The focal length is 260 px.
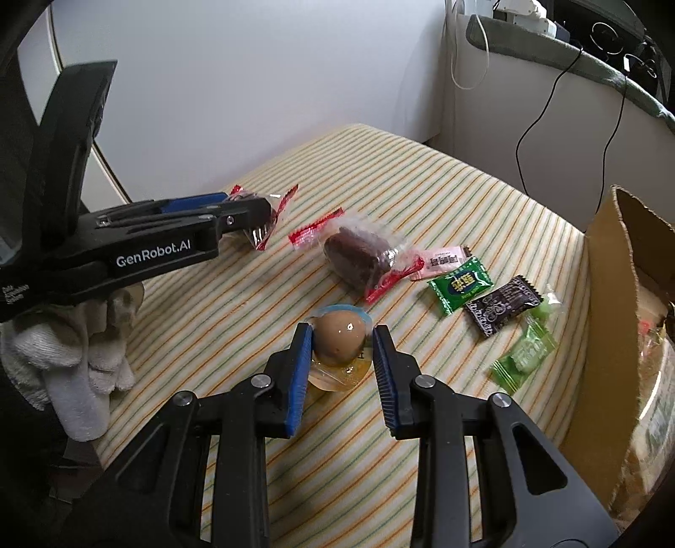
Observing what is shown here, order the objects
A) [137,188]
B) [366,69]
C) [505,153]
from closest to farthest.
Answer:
1. [137,188]
2. [366,69]
3. [505,153]

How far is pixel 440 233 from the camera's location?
0.188 metres

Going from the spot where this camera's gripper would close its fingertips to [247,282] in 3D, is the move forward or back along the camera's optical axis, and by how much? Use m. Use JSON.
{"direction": "forward", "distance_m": 0.049}

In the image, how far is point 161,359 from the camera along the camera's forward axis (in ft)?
0.475

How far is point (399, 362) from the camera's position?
0.287 feet

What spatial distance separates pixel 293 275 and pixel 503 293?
0.469ft

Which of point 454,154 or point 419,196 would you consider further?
point 454,154

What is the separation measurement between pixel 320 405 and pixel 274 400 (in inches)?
2.53

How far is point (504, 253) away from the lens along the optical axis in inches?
6.69

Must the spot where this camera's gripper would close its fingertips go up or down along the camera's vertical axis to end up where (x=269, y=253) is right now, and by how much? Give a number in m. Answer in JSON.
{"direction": "up", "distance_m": 0.046}

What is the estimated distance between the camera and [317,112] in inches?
12.13

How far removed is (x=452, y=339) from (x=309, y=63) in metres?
0.333

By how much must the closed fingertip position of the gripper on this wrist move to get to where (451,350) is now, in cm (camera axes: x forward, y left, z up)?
(0.7, -6.4, -1.2)

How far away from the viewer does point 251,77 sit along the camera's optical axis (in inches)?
8.62

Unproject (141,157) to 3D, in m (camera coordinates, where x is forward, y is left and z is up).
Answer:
(0.186, 0.198, 0.109)

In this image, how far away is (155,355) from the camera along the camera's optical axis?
0.482 feet

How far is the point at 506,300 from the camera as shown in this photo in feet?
0.458

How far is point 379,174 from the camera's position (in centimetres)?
24.0

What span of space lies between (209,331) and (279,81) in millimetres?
276

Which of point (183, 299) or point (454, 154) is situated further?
point (454, 154)

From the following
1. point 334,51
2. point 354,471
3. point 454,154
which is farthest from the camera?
point 454,154

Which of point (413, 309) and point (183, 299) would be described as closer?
point (413, 309)

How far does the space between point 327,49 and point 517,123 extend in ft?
1.267

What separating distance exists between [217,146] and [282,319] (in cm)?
21.3

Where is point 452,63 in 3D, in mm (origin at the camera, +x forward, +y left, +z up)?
(385, -239, 428)

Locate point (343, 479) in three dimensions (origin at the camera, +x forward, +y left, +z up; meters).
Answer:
(0.098, -0.002, -0.108)

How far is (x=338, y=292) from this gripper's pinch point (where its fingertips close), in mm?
42
